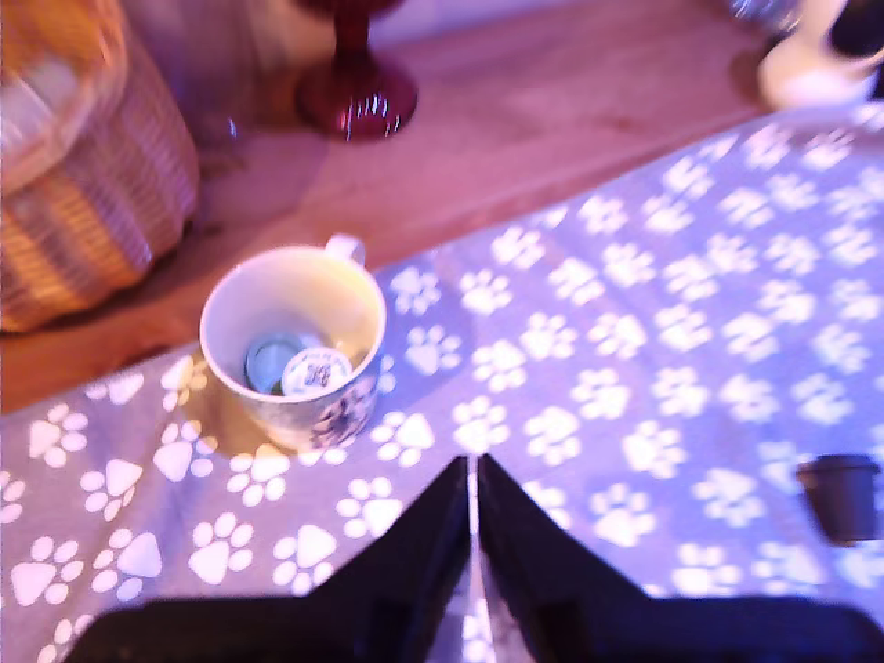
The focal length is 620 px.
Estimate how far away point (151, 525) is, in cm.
32.5
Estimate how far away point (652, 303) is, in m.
0.431
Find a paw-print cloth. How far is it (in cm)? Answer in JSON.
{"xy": [660, 339], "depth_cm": 41.6}
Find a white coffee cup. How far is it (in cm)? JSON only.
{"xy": [290, 286], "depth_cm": 34.3}
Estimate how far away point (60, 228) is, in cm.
32.4
